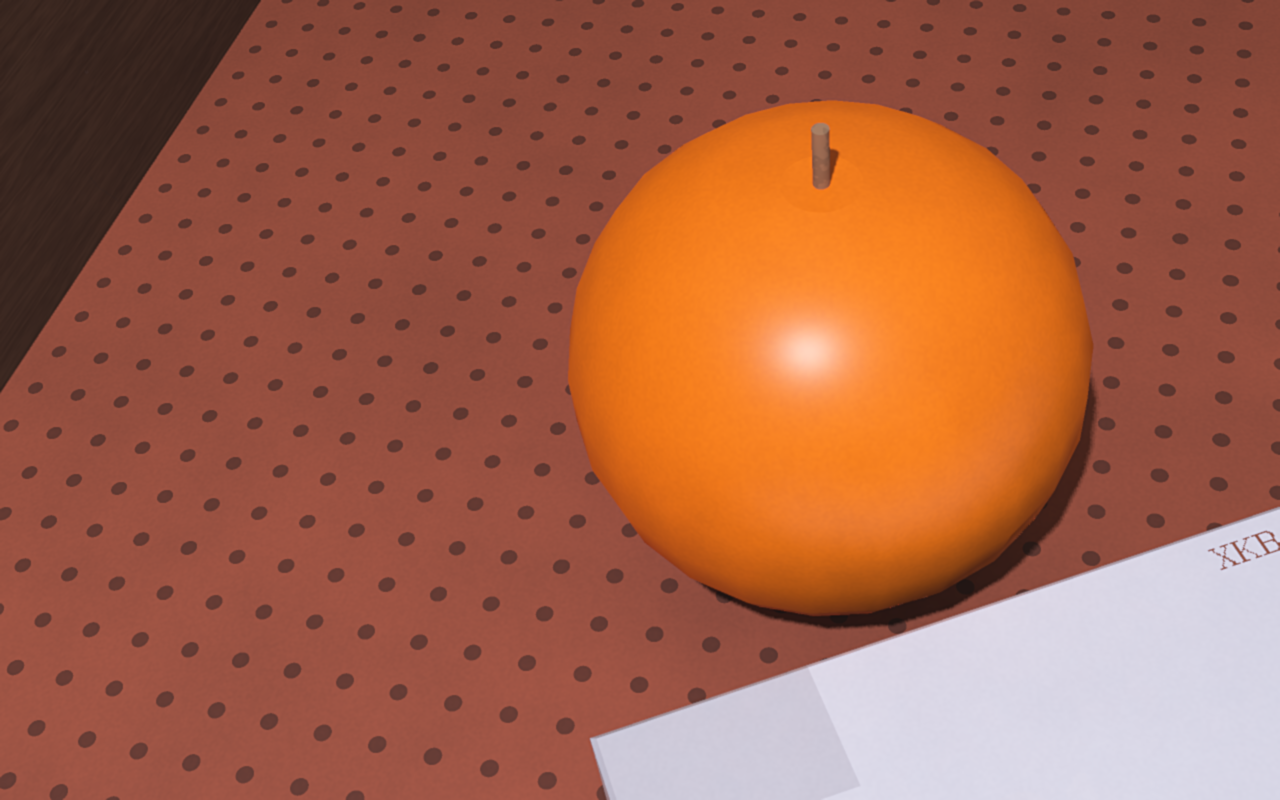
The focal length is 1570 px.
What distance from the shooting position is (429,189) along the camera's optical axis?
1.136 feet

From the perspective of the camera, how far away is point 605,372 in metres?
0.232

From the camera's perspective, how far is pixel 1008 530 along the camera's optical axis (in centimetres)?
23.3

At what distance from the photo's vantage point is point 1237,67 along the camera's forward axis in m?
0.344

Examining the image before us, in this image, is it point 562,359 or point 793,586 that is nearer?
point 793,586

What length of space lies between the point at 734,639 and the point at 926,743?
0.061 metres

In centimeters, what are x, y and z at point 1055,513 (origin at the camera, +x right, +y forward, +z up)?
(7.3, 27.6, -2.0)

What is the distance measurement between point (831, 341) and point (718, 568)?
0.042 meters

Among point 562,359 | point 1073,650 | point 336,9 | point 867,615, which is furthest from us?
point 336,9

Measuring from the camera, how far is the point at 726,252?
0.725 ft

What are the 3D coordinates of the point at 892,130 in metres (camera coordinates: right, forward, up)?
(0.037, 0.233, 0.040)

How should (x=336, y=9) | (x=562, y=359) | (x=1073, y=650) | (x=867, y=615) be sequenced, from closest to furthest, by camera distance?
(x=1073, y=650), (x=867, y=615), (x=562, y=359), (x=336, y=9)

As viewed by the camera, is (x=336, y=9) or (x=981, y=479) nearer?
(x=981, y=479)

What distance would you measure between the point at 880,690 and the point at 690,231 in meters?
0.070

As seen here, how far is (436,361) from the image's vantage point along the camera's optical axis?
0.314 m

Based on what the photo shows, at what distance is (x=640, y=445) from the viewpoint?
0.229m

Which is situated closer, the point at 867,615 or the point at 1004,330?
the point at 1004,330

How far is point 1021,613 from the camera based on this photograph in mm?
221

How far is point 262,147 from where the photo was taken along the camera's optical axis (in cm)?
36.1

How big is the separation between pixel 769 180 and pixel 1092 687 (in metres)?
0.083

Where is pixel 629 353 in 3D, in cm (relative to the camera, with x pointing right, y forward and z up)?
(-0.2, 22.7, 0.7)

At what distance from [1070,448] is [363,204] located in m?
0.173
